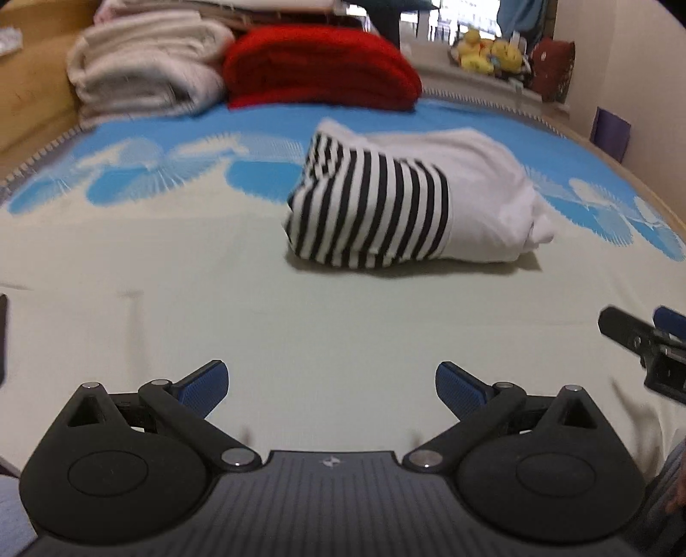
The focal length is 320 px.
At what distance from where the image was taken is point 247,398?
7.88 inches

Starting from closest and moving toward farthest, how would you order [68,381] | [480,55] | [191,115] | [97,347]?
[68,381]
[97,347]
[191,115]
[480,55]

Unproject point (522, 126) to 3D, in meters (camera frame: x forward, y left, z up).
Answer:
(0.947, -0.707, 0.613)

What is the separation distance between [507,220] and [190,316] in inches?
12.50

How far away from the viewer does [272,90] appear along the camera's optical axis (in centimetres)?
77.6

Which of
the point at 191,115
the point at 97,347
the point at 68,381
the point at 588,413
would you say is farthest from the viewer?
the point at 191,115

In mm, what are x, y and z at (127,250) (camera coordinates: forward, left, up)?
(307, 235, 43)

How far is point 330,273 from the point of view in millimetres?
290

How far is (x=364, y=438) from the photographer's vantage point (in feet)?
0.603

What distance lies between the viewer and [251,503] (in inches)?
1.81

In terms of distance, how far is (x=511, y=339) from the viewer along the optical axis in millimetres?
241

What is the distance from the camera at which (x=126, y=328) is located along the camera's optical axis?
23.1 cm

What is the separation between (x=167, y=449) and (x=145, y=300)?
0.241 meters

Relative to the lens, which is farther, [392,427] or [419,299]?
[419,299]

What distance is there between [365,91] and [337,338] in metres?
0.813

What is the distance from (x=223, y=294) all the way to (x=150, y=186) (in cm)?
29.7

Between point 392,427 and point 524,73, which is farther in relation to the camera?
point 524,73

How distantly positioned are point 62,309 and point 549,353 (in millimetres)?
467

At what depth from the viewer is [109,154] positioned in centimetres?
55.5

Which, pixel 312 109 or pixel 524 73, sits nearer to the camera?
pixel 312 109

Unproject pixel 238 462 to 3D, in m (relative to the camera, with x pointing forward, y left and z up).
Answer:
(0.059, 0.020, -0.037)

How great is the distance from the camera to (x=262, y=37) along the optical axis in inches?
25.72

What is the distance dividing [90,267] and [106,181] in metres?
0.273
